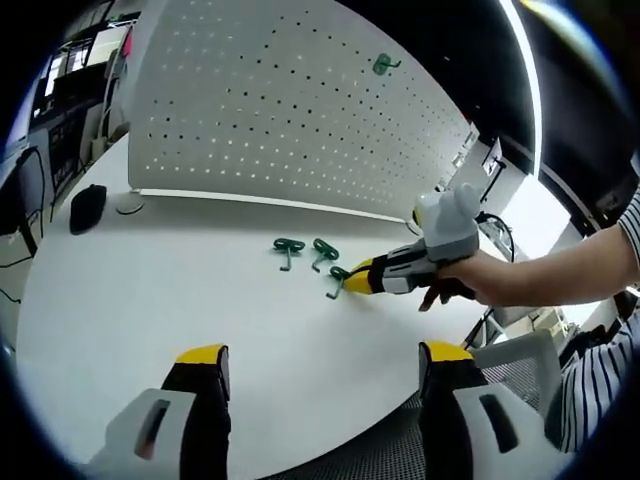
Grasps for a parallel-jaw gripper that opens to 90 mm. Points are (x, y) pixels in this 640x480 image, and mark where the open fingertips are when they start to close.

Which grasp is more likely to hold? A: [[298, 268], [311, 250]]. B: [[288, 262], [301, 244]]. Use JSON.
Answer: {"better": "B", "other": "slips"}

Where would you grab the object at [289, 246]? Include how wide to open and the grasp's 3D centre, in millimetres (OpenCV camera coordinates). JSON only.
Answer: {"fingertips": [[278, 263], [302, 239]], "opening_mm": 71, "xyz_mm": [-43, 4, 297]}

